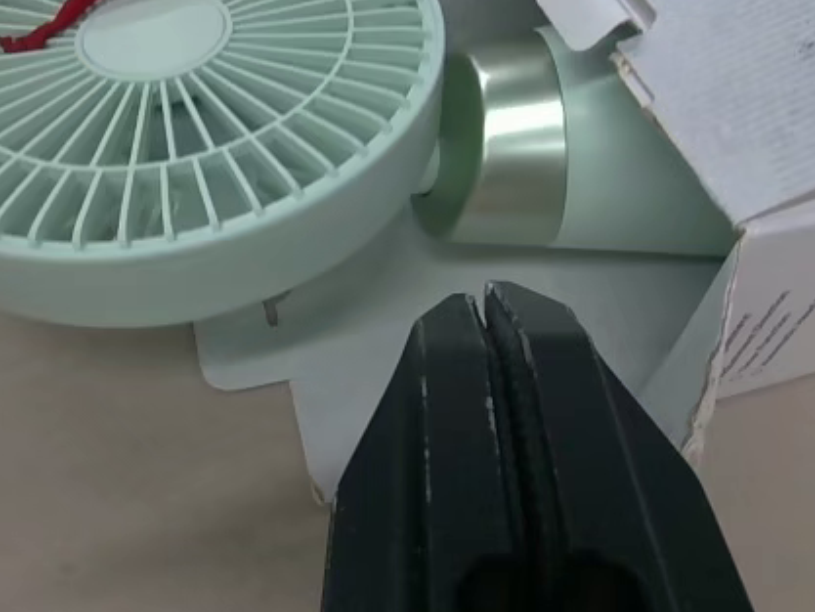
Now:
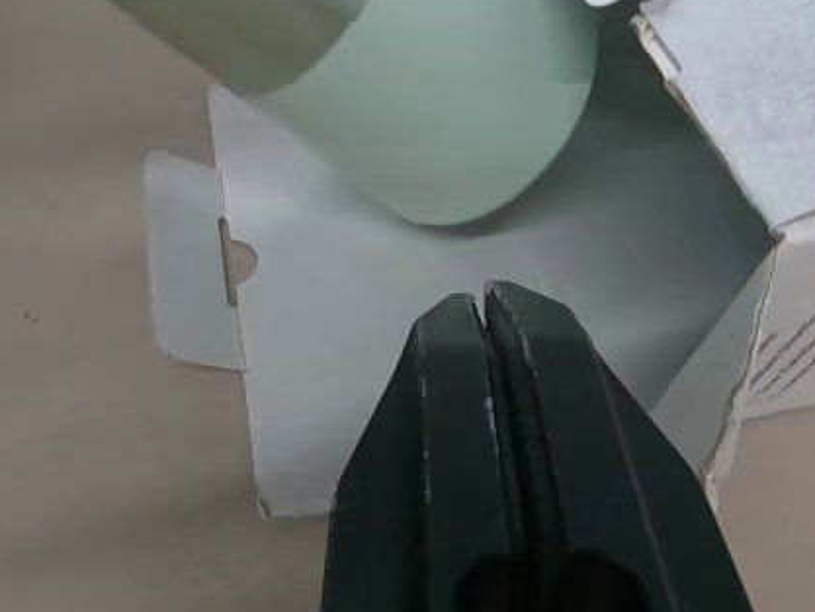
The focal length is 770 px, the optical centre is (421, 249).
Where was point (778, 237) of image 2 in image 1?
[741, 232]
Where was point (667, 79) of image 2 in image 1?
[643, 106]
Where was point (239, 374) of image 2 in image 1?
[284, 383]
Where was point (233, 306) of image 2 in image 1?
[273, 325]
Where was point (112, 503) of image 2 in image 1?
[183, 496]
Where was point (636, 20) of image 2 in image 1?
[613, 57]
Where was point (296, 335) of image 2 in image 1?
[329, 344]
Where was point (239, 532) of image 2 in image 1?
[296, 515]
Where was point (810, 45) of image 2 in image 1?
[758, 78]
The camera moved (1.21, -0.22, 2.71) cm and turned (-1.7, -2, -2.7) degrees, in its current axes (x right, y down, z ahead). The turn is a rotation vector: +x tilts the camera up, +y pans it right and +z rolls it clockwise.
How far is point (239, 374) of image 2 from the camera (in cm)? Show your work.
Same point in image 1: (284, 383)
Lens distortion: small
Without the rotation = (284, 383) rotated by (1.7, 2, 2.7) degrees = (307, 353)
Parallax in x = 307 - 239 = 68 px
Pixels from centre = 307 - 421 = -114 px
Depth = (focal length * move right - pixels from centre * move ahead) / parallax = (770 * 1.21 - (-114) * 2.71) / 68 = (931.7 - (-308.94)) / 68 = 1240.64 / 68 = 18.2 cm
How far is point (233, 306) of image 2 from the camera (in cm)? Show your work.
Same point in image 1: (273, 325)
Lens distortion: small
Without the rotation = (273, 325) rotated by (1.7, 2, 2.7) degrees = (298, 295)
Parallax in x = 298 - 233 = 65 px
Pixels from centre = 298 - 421 = -123 px
Depth = (focal length * move right - pixels from centre * move ahead) / parallax = (770 * 1.21 - (-123) * 2.71) / 65 = (931.7 - (-333.33)) / 65 = 1265.03 / 65 = 19.5 cm
